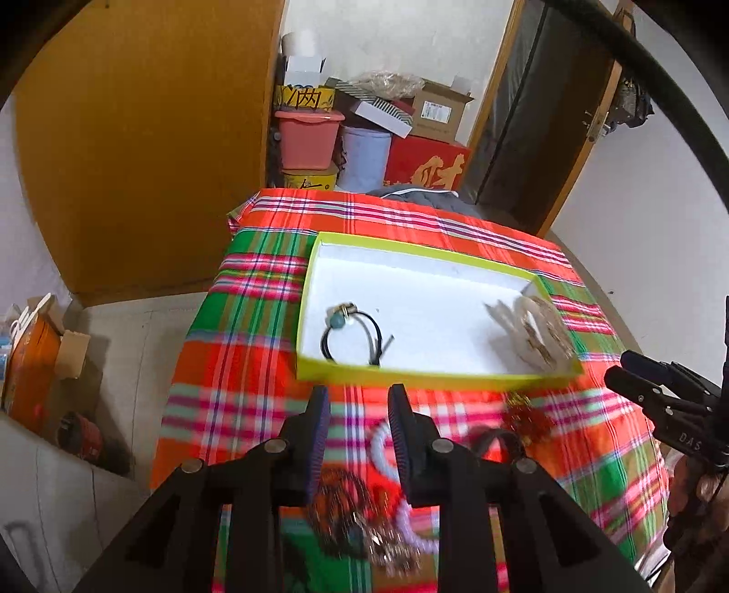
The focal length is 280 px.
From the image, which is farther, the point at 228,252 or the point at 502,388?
the point at 228,252

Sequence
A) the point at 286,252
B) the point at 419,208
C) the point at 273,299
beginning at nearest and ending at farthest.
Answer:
the point at 273,299 < the point at 286,252 < the point at 419,208

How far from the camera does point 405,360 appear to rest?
23.0 centimetres

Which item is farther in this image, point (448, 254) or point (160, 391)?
point (160, 391)

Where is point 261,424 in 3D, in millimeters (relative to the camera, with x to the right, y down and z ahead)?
(-69, 72, 175)

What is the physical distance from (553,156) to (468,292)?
1896 millimetres

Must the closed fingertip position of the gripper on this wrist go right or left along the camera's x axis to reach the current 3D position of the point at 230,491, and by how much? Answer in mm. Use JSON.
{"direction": "left", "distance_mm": 35}

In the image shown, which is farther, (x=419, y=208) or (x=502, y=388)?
(x=419, y=208)

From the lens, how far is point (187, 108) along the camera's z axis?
1.276ft

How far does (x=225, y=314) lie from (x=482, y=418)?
236 millimetres

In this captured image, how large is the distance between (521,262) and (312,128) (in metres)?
0.72

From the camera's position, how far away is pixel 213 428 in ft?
0.54

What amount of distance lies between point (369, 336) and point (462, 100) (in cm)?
114.7

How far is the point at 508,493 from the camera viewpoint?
5.9cm

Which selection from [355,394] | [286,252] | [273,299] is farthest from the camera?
[286,252]

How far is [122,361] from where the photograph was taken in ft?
2.05

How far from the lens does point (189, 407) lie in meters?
0.17

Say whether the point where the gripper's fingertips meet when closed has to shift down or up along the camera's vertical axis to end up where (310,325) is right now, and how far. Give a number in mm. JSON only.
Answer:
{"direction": "up", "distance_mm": 29}

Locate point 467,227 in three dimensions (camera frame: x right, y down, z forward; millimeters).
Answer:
(170, -146, 412)

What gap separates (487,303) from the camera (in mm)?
298

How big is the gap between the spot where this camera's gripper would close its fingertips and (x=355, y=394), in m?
0.08

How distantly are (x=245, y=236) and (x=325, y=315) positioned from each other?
152 millimetres

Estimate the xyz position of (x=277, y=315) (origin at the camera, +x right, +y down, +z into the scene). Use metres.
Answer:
(-0.073, -0.002, 0.236)

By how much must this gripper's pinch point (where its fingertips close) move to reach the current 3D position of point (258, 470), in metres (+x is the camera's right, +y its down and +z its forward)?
(-0.027, 0.006, -0.067)

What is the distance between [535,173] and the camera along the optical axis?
5.023 ft

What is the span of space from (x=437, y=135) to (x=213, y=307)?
1.14 metres

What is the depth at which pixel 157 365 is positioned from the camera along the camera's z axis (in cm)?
65.7
